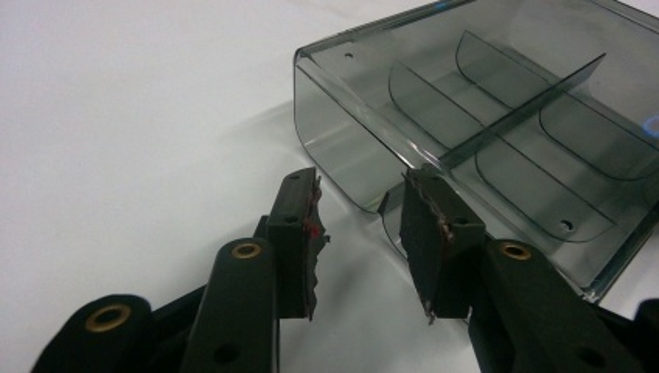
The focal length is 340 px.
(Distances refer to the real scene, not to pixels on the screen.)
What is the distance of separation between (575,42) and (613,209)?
11.0cm

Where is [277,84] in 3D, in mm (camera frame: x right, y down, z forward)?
(-30, -59, 193)

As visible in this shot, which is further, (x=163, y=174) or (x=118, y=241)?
(x=163, y=174)

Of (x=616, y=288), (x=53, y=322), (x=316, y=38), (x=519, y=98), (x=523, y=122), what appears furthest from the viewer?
(x=316, y=38)

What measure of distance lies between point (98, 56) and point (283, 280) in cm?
19.5

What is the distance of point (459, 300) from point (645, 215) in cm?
7.0

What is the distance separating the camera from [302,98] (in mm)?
141

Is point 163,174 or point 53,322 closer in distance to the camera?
point 53,322

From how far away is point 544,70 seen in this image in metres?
0.226

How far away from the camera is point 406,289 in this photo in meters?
0.130

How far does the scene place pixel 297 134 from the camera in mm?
161

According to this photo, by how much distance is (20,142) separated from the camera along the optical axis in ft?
0.501

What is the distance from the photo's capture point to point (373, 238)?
0.463 feet

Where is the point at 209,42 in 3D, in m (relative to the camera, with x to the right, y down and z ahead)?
(-0.076, -0.091, 0.211)

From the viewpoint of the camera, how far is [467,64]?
216 millimetres

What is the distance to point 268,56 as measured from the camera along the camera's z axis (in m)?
0.208

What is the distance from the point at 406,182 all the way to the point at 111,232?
0.115 m

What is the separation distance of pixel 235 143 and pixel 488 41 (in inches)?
7.18

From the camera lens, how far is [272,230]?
0.073 meters

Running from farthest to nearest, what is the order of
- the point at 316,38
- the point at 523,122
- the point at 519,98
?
the point at 316,38 > the point at 519,98 > the point at 523,122

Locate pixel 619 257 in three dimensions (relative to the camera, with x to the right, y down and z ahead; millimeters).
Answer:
(77, 19, 89)

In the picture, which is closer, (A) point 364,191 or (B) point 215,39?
(A) point 364,191

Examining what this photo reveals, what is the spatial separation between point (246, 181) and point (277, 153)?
0.022m
